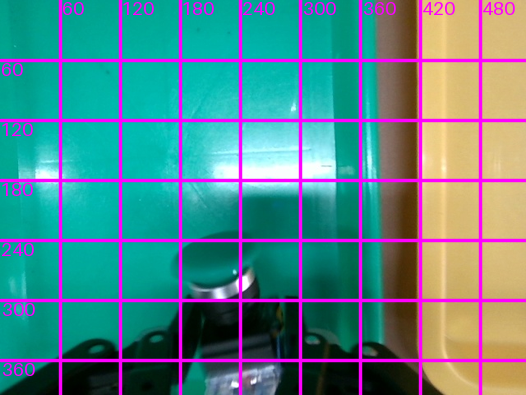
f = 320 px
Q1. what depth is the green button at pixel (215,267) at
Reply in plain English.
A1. The range from the camera to the green button at pixel (215,267) is 0.125 m.

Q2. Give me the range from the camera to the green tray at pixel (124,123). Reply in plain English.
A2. The range from the camera to the green tray at pixel (124,123) is 0.205 m.

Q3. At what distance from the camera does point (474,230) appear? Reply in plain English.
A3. Relative to the camera, point (474,230) sits at a depth of 0.192 m.

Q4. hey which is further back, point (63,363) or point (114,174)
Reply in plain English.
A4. Between point (63,363) and point (114,174), the one lying at greater depth is point (114,174).

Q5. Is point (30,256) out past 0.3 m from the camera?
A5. Nope

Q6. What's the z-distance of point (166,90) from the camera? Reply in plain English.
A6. From where the picture was taken, point (166,90) is about 0.203 m away.

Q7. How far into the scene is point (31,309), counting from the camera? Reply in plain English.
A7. The camera depth at point (31,309) is 0.213 m.

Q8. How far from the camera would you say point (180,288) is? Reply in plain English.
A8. In camera coordinates, point (180,288) has a depth of 0.205 m.

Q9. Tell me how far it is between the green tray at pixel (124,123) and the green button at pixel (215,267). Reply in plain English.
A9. The distance of the green tray at pixel (124,123) from the green button at pixel (215,267) is about 0.132 m.

